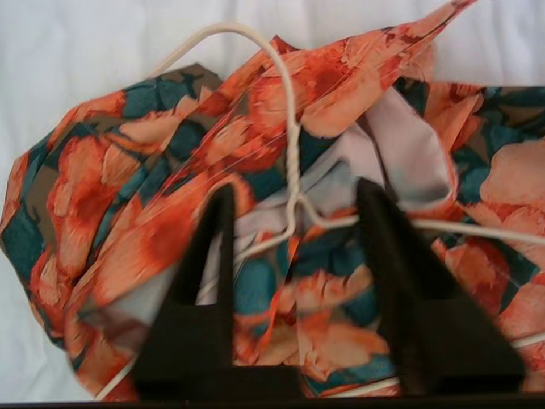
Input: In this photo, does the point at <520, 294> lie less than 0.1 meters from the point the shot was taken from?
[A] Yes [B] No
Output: [B] No
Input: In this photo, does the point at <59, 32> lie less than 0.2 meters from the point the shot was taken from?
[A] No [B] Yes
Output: [A] No
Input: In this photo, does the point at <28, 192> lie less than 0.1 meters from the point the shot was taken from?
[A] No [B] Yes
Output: [A] No
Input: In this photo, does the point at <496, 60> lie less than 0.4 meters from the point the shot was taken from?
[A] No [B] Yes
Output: [B] Yes
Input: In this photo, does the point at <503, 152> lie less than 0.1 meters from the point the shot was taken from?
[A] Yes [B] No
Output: [B] No
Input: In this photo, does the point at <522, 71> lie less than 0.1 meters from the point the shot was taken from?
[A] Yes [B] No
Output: [B] No
